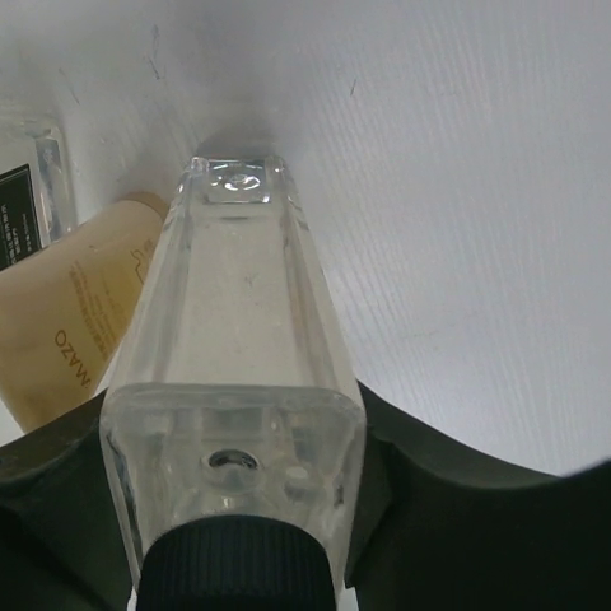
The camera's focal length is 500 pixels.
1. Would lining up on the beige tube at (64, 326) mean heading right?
nope
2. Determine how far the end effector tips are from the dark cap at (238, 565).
approximately 78 mm
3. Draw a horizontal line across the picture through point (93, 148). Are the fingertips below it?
yep
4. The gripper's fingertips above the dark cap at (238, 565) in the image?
yep
